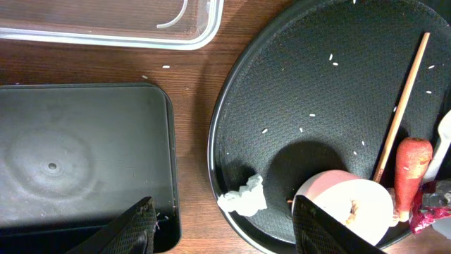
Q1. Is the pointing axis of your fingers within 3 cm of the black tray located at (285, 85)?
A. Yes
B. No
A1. B

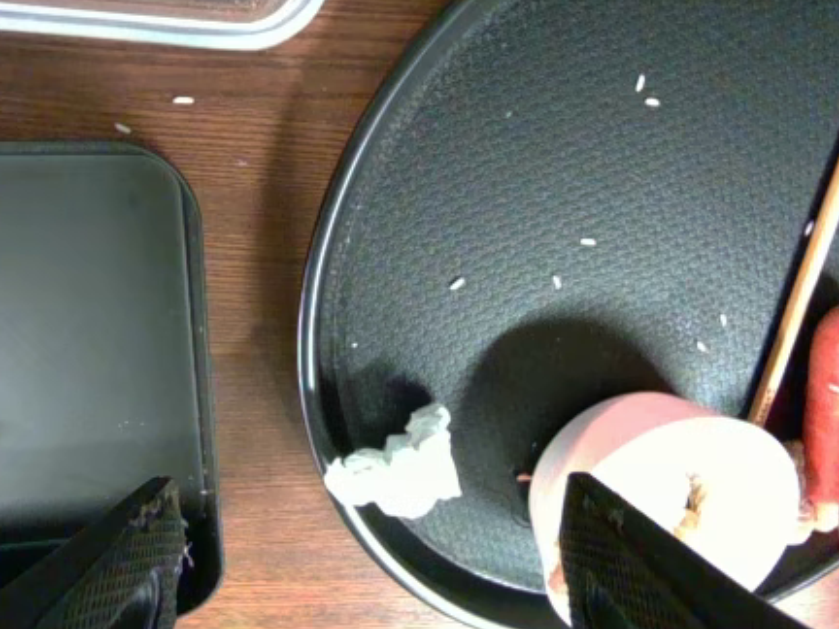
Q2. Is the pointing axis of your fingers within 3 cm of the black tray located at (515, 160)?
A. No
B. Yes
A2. A

